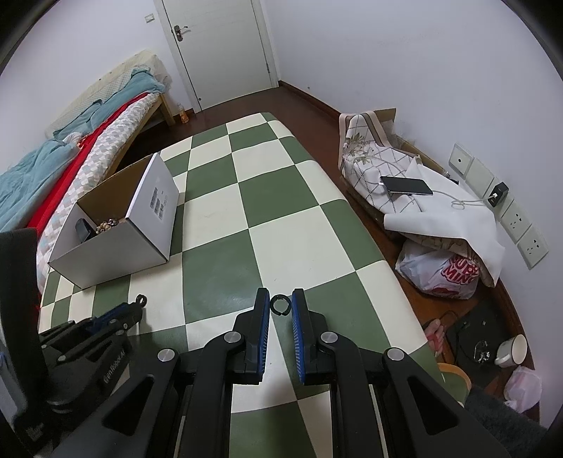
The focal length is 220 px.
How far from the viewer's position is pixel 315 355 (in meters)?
0.07

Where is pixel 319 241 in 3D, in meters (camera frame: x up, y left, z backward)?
(-0.002, -0.034, -0.187)

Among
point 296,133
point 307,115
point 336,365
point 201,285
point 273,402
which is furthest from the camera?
point 307,115

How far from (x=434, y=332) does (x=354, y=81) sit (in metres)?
1.09

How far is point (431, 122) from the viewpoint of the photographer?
1.687ft

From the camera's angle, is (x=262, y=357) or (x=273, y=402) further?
(x=273, y=402)

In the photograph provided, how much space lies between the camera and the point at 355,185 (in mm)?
616

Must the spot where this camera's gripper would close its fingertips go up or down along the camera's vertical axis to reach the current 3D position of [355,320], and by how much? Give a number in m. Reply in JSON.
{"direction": "down", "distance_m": 0.022}

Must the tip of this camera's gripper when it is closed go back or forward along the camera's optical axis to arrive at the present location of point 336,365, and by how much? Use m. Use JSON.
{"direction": "back", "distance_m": 0.069}

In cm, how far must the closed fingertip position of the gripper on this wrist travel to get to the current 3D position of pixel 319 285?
4.6

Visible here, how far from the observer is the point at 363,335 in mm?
135

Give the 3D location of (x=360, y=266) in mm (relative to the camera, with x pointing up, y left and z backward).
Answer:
(-22, -65, -166)

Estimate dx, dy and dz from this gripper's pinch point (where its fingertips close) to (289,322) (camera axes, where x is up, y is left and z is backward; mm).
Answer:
(-24, -6, -22)

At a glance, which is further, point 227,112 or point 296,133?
point 227,112

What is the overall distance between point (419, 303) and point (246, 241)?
0.56m

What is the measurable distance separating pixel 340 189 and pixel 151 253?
0.78 meters

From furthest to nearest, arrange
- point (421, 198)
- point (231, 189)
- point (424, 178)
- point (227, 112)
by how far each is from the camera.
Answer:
point (227, 112)
point (424, 178)
point (421, 198)
point (231, 189)

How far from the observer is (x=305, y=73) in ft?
4.12

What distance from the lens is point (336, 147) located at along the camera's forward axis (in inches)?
40.26

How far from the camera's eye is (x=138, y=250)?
7.11 inches

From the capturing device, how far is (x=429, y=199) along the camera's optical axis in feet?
1.54

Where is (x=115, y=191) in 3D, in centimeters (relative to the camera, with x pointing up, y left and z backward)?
(6.7, 23.0, -23.5)

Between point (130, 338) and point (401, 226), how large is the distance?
0.54 meters

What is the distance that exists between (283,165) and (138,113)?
1307 mm

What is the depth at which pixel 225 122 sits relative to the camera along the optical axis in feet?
4.83

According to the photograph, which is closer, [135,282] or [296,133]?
[135,282]

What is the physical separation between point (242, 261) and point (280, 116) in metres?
1.47
